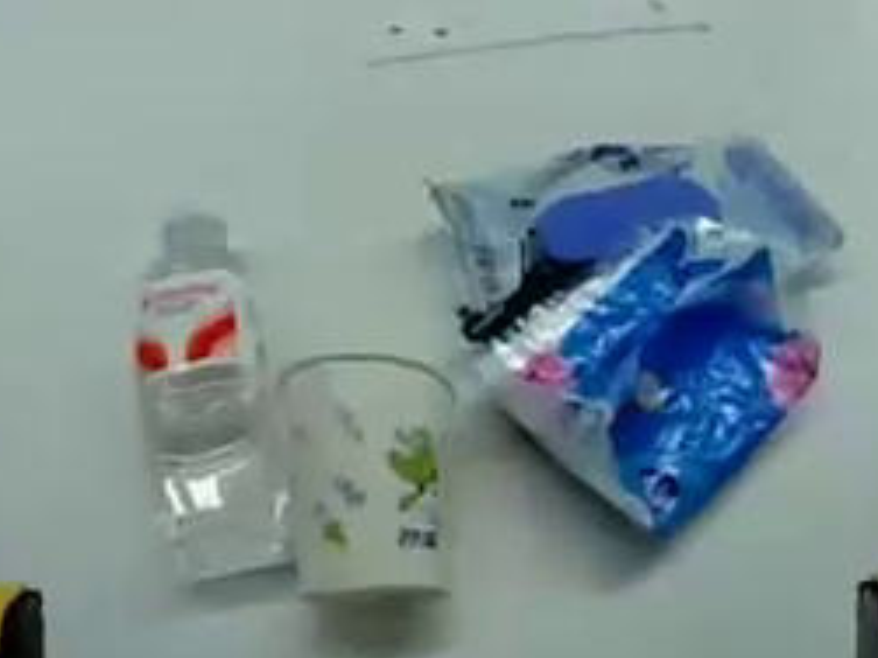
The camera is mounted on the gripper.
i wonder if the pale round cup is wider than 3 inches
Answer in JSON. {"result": false}
